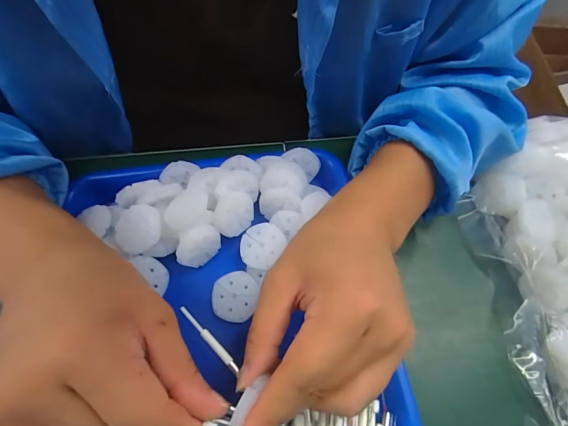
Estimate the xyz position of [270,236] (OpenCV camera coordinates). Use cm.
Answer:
(-1.1, 1.9, 29.3)

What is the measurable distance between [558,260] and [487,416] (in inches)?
5.21

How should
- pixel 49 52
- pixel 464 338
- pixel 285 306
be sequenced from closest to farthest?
pixel 285 306
pixel 49 52
pixel 464 338

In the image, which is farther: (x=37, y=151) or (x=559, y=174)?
(x=559, y=174)

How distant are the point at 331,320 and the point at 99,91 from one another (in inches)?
10.45

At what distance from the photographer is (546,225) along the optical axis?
296 mm

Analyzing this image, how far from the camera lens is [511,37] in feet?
0.909

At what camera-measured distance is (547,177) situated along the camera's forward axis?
12.38 inches

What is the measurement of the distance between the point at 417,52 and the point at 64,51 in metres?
0.272

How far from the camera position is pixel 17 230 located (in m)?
0.216

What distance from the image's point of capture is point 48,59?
26.4 cm

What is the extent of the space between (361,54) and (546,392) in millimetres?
288

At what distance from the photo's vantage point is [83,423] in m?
0.154

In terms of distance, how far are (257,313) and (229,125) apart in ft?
0.818

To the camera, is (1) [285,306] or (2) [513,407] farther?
(2) [513,407]

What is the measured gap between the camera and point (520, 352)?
0.275m

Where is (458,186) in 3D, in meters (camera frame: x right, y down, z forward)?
(0.129, -0.019, 0.264)

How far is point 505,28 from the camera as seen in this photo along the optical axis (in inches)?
10.68

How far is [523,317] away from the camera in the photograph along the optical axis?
28.2 centimetres

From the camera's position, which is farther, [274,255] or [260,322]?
[274,255]

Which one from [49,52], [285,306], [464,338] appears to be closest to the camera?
[285,306]

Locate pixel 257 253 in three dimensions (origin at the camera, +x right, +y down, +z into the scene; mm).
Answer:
(-22, 33, 288)
